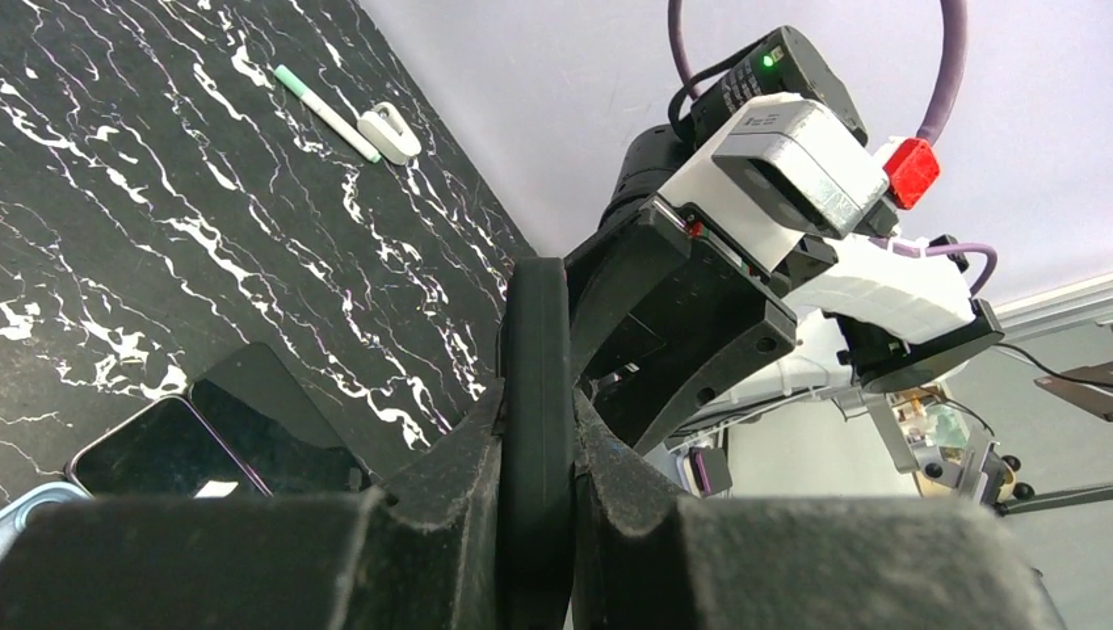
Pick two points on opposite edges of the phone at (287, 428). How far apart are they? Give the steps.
True size ≈ 6.6 cm
Edge pixels: (244, 463), (315, 407)
Size in pixels = √((315 - 244)² + (463 - 407)²) = 90 px
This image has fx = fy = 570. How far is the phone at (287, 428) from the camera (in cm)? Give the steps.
Distance = focal length · true size / size in pixels = 570 · 6.6 / 90 = 41.8 cm
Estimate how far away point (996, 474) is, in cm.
66.9
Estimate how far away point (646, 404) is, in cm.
24.0
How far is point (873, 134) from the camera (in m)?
0.659
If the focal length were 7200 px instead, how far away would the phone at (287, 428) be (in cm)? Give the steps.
Distance = focal length · true size / size in pixels = 7200 · 6.6 / 90 = 528.0 cm
